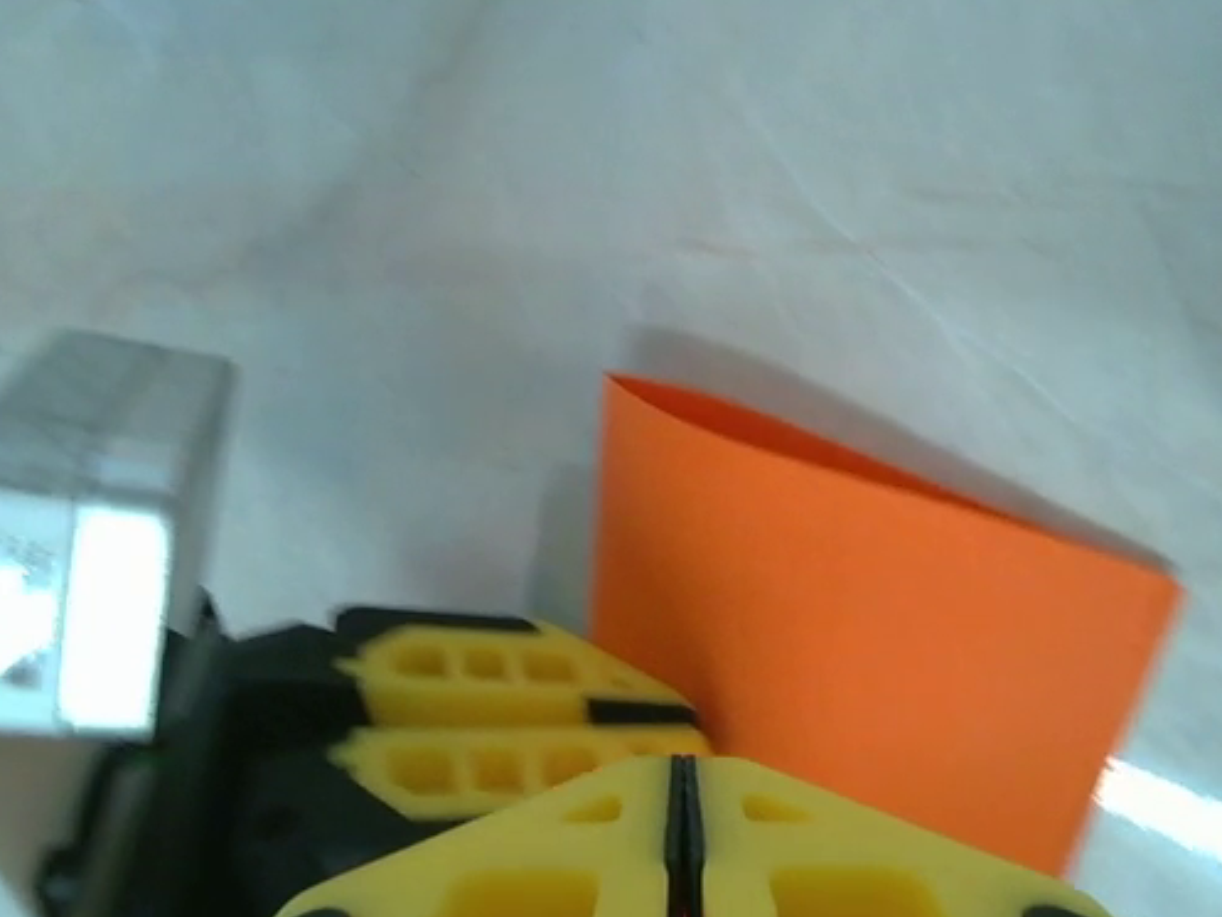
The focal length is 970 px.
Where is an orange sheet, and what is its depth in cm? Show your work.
Pixel: (874, 635)
Edges: (598, 526), (1117, 732)
Span in pixels = sqrt((1117 - 598)**2 + (732 - 526)**2) = 558 px
Real span ~ 9.6 cm
Depth = focal length * real span / span in pixels = 970 * 9.6 / 558 = 16.7 cm
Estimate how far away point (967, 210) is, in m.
0.130
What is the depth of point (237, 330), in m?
0.262
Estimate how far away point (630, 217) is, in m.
0.167
